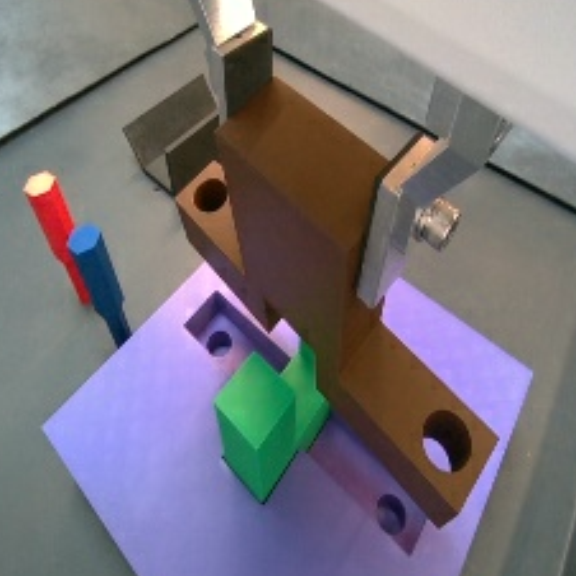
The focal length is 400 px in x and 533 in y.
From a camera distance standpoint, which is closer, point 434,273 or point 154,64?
point 434,273

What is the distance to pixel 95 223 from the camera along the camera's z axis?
16.53 inches

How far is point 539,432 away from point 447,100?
28.5 centimetres

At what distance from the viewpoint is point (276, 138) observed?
0.145m

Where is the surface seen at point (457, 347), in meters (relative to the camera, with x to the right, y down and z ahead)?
(0.119, 0.031, 0.280)

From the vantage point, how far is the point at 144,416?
0.825 ft

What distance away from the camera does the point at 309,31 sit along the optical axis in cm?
57.9

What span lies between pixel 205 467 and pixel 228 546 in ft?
0.121

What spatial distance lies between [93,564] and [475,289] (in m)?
0.354

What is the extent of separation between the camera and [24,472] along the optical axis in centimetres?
28.7

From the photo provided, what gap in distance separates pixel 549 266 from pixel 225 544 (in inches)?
14.12

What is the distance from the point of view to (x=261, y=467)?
0.198m

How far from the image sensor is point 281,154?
142mm

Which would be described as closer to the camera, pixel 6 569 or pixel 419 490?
pixel 419 490

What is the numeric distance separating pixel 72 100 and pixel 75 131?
0.061 m

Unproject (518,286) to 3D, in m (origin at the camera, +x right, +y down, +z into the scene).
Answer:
(0.217, -0.001, 0.378)

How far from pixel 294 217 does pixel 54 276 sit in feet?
1.107

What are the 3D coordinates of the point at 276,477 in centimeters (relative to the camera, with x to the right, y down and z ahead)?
(-0.6, 8.0, 22.3)

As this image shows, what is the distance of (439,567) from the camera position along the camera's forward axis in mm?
210

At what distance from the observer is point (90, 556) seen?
0.852 ft

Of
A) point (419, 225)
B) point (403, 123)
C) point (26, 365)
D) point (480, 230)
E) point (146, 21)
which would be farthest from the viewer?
point (146, 21)

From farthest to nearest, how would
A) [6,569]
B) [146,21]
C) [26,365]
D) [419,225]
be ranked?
[146,21] → [26,365] → [6,569] → [419,225]

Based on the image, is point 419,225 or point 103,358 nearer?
point 419,225
